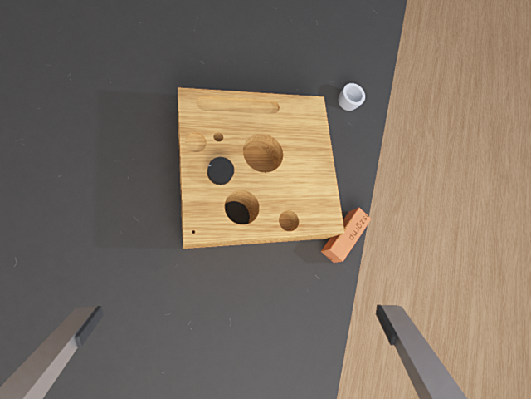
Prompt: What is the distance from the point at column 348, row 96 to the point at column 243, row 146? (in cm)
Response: approximately 23 cm

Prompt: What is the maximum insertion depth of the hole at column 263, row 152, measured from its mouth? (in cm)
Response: approximately 5 cm

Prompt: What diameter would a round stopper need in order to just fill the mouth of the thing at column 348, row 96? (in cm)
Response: approximately 3 cm

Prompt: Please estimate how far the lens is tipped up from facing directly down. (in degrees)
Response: approximately 21 deg

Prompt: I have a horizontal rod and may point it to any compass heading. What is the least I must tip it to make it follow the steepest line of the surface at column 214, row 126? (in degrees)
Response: approximately 0 deg

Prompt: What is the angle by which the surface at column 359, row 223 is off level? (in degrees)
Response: approximately 0 deg

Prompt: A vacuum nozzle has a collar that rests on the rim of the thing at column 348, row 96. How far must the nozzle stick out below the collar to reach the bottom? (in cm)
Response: approximately 2 cm

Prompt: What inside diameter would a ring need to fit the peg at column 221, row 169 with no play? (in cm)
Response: approximately 3 cm

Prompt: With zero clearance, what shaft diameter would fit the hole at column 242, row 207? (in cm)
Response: approximately 4 cm

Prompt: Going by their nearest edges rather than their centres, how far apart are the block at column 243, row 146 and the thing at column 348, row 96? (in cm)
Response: approximately 6 cm

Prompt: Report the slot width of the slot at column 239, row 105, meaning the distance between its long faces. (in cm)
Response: approximately 2 cm

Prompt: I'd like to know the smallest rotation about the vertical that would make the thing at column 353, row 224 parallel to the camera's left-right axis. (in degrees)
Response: approximately 51 deg

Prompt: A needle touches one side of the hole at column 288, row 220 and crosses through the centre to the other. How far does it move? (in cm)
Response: approximately 3 cm

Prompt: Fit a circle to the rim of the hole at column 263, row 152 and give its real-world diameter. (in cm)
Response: approximately 5 cm

